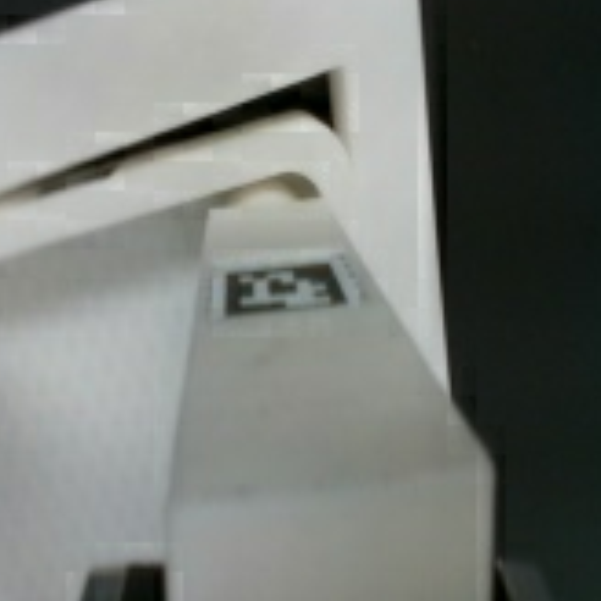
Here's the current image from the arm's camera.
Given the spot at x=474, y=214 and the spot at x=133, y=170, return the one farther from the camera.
The spot at x=474, y=214
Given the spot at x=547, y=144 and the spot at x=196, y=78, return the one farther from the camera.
The spot at x=547, y=144
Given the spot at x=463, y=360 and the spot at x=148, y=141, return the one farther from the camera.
The spot at x=463, y=360
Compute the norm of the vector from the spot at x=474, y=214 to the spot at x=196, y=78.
Approx. 0.093 m
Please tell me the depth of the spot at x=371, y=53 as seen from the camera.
Approx. 0.149 m
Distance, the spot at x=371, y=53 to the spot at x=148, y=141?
Approx. 0.059 m
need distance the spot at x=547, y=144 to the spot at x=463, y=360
Approx. 0.046 m
